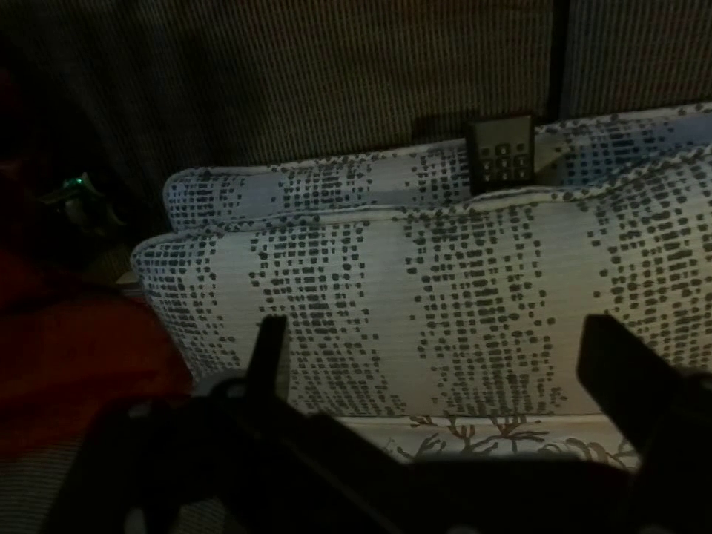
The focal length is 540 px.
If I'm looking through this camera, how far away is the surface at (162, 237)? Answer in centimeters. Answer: 43.4 centimeters
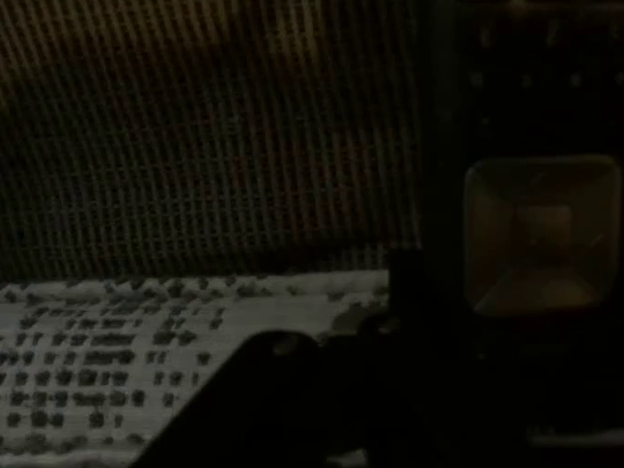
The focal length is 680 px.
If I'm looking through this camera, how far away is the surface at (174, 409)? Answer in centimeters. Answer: 21.5 centimeters
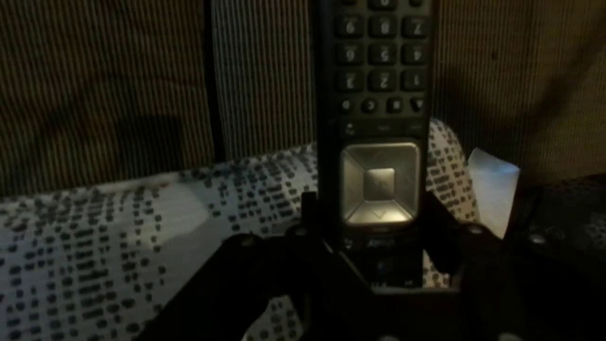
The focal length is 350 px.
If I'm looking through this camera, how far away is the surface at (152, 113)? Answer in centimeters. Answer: 33.7 centimeters
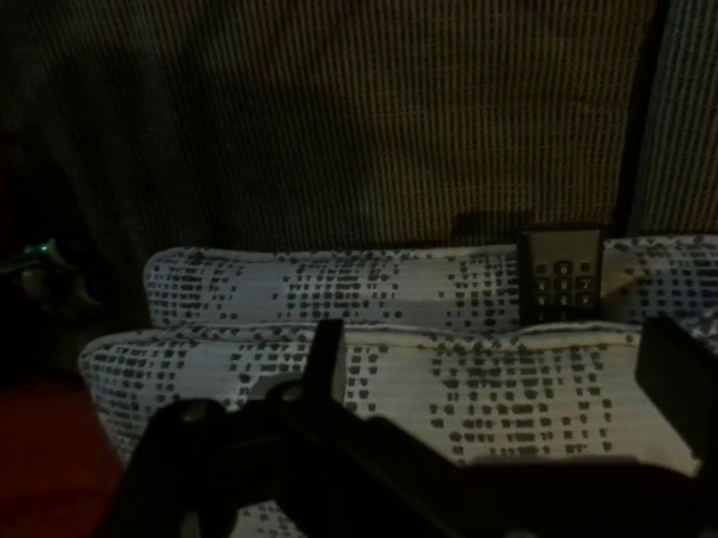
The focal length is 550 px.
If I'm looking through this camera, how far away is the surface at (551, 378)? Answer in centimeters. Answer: 27.6 centimeters
